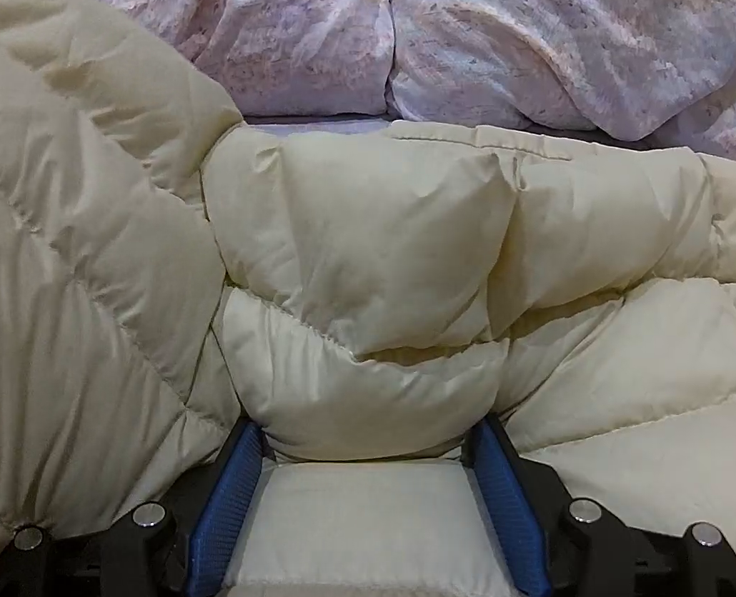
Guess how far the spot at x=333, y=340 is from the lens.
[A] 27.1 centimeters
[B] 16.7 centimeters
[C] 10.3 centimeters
[C] 10.3 centimeters
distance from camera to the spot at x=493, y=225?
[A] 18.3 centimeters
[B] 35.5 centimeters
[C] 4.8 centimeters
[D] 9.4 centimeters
[D] 9.4 centimeters
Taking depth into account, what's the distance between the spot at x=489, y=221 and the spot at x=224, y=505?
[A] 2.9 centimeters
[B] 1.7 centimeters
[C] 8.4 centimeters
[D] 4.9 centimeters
[C] 8.4 centimeters
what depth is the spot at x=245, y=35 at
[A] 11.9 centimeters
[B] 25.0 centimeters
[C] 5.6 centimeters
[B] 25.0 centimeters
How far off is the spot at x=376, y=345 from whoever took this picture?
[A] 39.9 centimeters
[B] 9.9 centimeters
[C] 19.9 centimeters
[B] 9.9 centimeters
